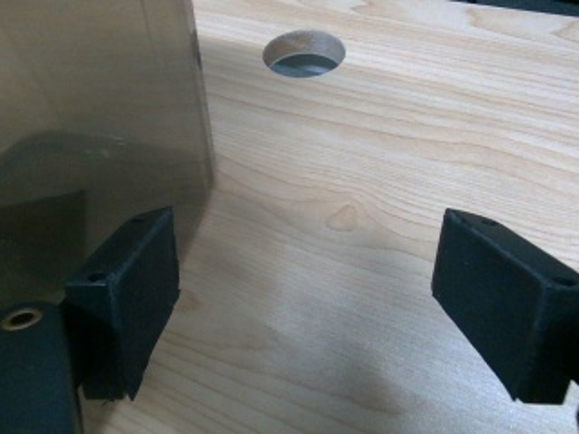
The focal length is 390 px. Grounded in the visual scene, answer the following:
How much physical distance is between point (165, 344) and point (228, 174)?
0.270 ft

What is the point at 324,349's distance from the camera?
0.138 m

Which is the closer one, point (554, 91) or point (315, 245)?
point (315, 245)

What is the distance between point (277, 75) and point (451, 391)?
7.10 inches

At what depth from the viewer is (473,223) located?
0.092 m

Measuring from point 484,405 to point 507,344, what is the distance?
6.2cm

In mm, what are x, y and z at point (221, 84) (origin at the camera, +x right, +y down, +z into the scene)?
(-40, -77, 226)

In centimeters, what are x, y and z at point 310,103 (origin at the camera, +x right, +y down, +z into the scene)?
(1.1, -6.1, 21.2)

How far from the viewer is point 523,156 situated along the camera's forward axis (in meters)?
0.184

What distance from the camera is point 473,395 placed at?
5.04 inches

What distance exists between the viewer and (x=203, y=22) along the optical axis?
26.7cm

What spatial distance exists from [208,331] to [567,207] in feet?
0.500

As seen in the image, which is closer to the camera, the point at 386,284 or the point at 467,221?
the point at 467,221

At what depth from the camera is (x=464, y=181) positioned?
0.177m

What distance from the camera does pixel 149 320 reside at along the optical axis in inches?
3.12

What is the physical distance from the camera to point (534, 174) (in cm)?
17.7

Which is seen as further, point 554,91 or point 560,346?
point 554,91

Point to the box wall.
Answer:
(38, 118)
